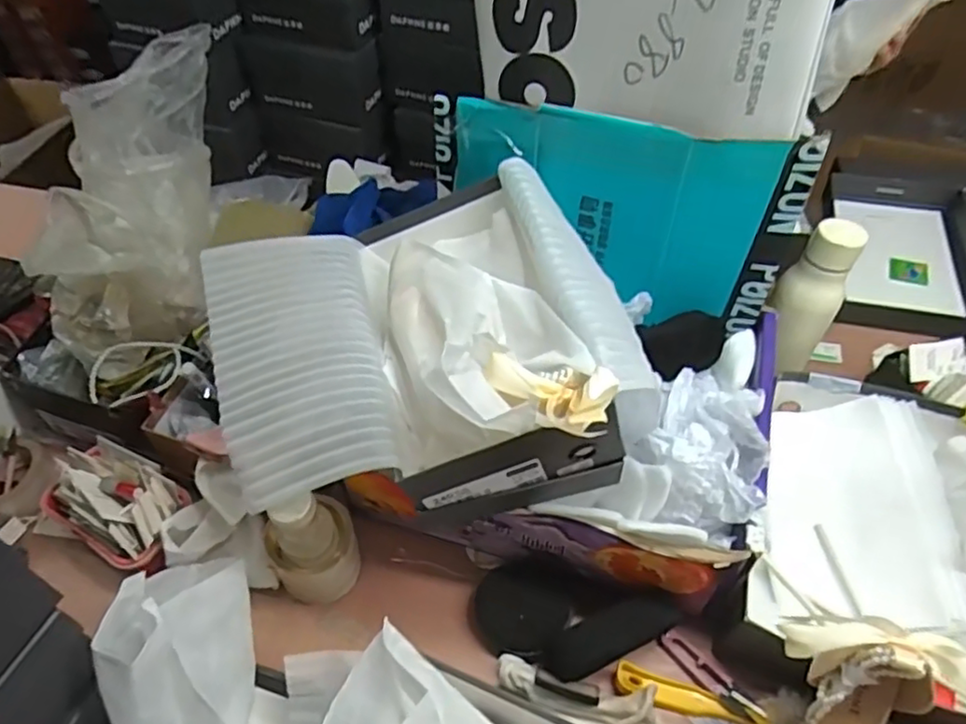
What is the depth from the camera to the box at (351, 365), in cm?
58.6
